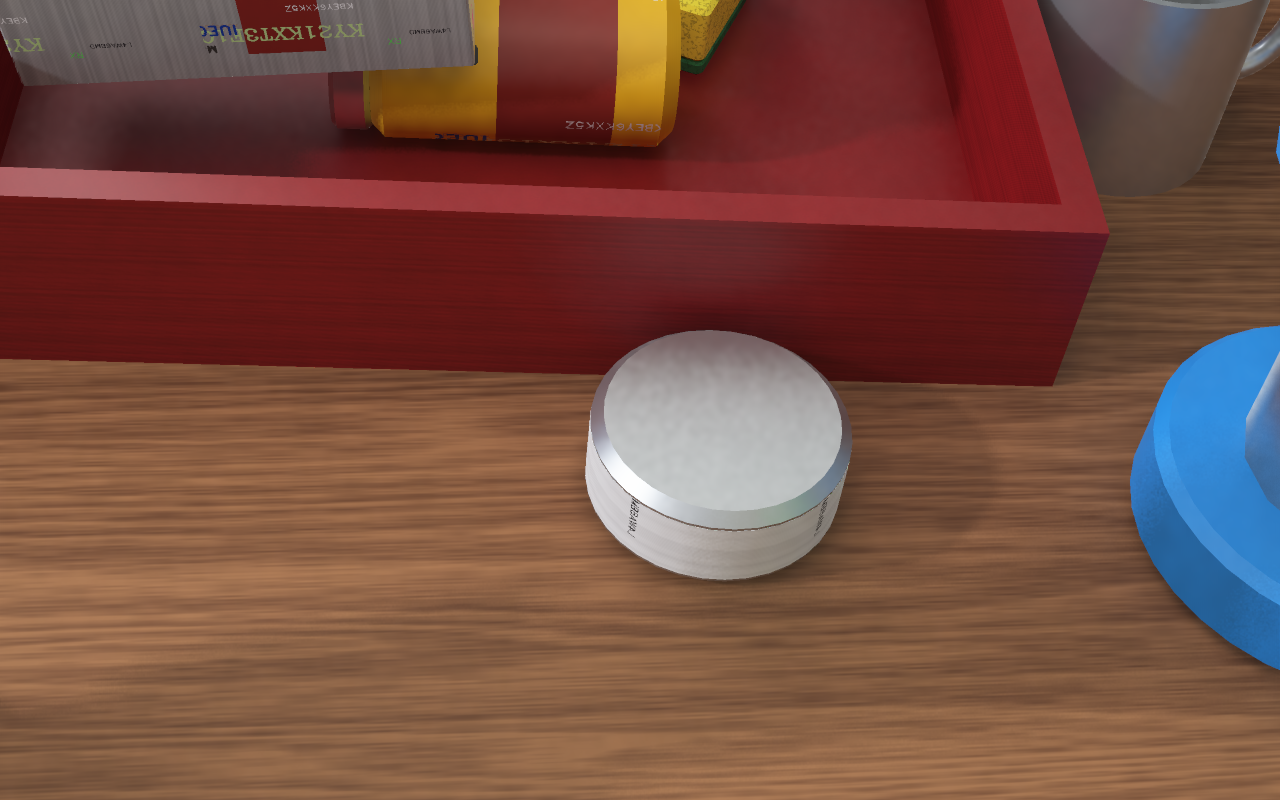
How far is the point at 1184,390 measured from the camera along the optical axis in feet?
1.976

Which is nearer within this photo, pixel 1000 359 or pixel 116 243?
pixel 116 243

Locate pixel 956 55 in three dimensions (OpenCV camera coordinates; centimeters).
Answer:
(13.0, -14.2, 73.9)

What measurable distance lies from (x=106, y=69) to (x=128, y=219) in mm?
87

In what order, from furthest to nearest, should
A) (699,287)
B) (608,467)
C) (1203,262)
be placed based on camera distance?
(1203,262) > (699,287) > (608,467)

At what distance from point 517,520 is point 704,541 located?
0.067 m

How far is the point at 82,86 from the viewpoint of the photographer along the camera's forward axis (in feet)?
2.325

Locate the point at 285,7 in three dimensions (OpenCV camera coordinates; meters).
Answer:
(-0.120, -0.133, 0.611)

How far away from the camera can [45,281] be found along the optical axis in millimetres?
588

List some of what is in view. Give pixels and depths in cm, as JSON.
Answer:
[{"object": "can", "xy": [716, 454], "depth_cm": 56.6}]

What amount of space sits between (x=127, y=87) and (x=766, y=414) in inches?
12.00

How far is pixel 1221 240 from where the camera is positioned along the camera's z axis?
0.708 meters

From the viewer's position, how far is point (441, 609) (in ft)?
1.839

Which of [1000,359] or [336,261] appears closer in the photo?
[336,261]

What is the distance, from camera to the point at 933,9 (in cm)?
77.9

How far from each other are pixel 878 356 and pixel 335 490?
19.4cm

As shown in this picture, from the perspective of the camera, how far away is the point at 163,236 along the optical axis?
0.575m

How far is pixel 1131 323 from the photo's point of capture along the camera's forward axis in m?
0.672
